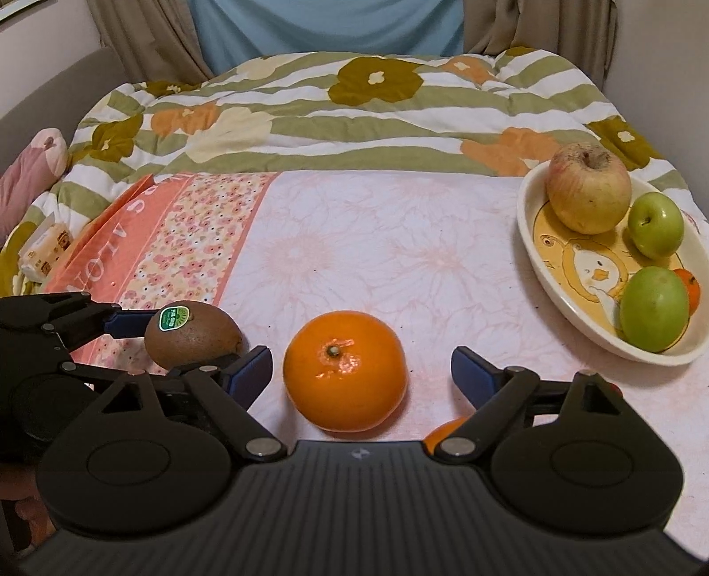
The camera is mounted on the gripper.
Input: If the image were flipped top to bottom before planning, on which side, right or left, would the bowl at (x=565, y=257) appear?
Output: Right
Input: Suppose the image is mirrored across its horizontal midline. Is the white oval dish at (x=572, y=310) then left or right of centre?
Output: Right
Input: Sorting detections by x descending, would the white oval dish at (x=572, y=310) come after or before an object sitting exactly at the image centre?
Output: Before
Input: Say someone nudges the bowl at (x=565, y=257) straight away from the middle of the picture. Would it slide right or left?
Output: Right
